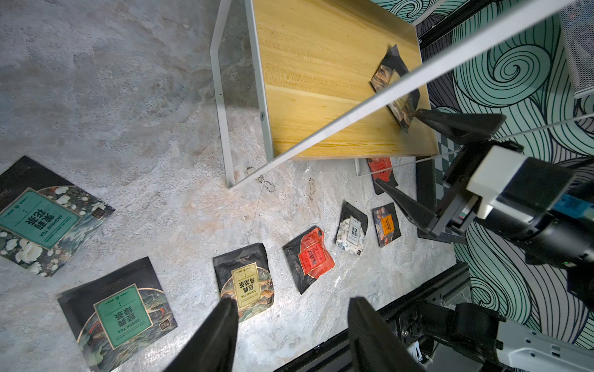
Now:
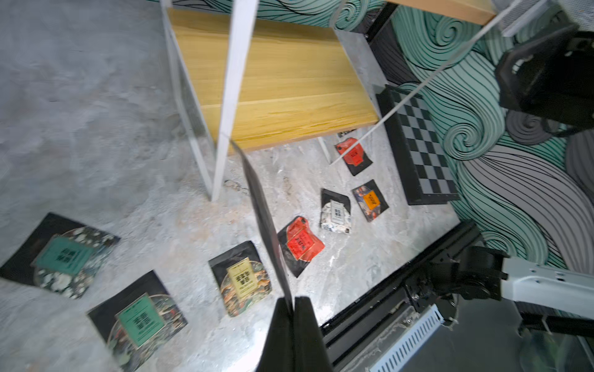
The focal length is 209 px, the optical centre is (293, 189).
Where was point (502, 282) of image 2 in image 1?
[497, 351]
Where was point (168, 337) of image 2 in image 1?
[152, 339]
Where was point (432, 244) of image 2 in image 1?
[428, 281]
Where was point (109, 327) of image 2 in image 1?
[83, 318]
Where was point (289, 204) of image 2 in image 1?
[308, 210]
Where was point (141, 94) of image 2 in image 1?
[170, 30]
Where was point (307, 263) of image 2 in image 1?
[314, 280]
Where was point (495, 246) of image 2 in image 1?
[479, 294]
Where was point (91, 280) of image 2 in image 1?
[69, 256]
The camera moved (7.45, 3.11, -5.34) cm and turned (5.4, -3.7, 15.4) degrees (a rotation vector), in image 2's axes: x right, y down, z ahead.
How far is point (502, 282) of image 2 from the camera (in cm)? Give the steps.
Match in image 1: (497, 351)
Lens distortion: small, but non-square pixels can throw off triangulation
Estimated depth ≈ 37.2 cm
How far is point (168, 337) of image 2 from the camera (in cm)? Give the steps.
Match in image 1: (152, 339)
Lens distortion: small, but non-square pixels can throw off triangulation
Estimated depth ≈ 28.5 cm
